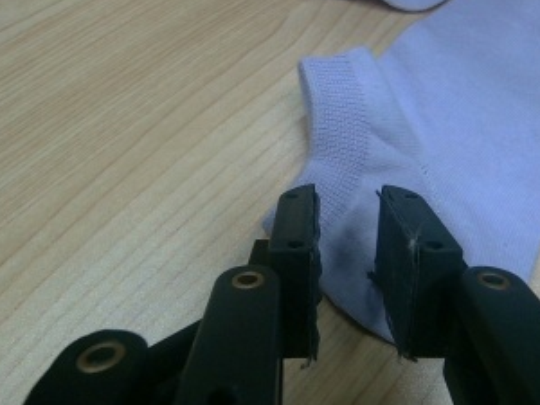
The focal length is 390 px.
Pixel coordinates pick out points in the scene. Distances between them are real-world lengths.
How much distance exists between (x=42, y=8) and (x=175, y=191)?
0.381ft

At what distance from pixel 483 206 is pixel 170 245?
0.092 meters

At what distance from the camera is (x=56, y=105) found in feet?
0.509

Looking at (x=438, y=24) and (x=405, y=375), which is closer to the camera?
(x=405, y=375)

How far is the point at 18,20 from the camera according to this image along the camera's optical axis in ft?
0.587

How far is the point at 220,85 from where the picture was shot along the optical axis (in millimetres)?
150

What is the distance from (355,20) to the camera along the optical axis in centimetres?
15.6

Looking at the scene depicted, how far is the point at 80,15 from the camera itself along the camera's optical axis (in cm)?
17.6

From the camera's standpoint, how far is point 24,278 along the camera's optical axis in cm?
12.6

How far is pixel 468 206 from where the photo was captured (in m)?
0.100

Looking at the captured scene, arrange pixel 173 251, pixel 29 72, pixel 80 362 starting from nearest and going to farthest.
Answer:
pixel 80 362, pixel 173 251, pixel 29 72

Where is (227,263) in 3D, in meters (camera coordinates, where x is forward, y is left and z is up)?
(0.119, 0.012, -0.018)

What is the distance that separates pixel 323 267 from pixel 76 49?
13.9 cm

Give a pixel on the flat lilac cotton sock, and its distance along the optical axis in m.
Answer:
[506, 126], 0.125 m

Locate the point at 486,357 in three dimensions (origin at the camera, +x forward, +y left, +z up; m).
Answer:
(0.053, -0.032, -0.023)

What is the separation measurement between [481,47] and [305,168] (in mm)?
91

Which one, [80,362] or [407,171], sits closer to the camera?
[80,362]

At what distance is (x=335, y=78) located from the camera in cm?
10.9
